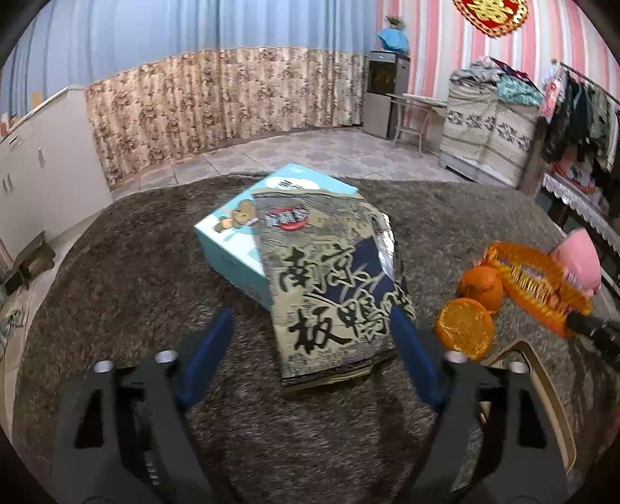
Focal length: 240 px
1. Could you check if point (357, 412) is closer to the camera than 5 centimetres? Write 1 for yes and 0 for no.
0
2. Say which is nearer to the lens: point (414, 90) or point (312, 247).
point (312, 247)
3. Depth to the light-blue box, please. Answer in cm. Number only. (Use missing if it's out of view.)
14.1
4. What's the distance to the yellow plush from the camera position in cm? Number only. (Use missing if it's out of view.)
missing
